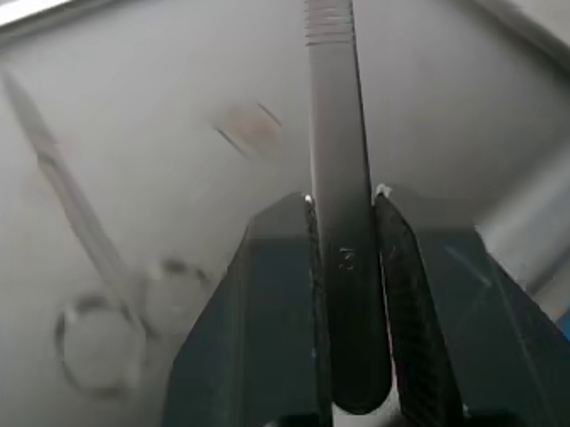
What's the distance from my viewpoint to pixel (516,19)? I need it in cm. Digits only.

27

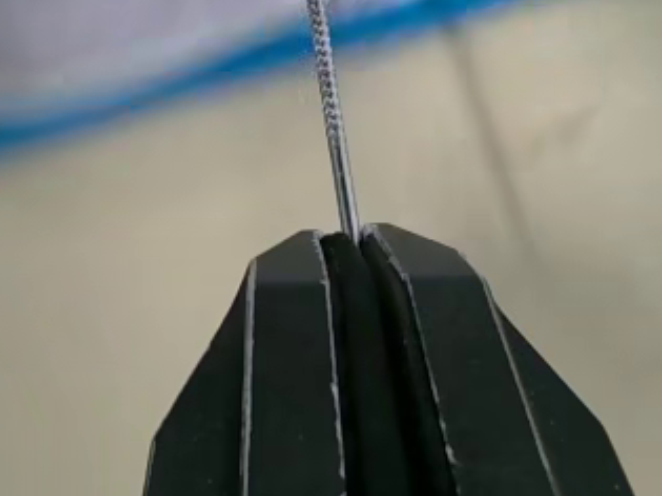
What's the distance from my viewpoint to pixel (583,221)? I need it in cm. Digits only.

16

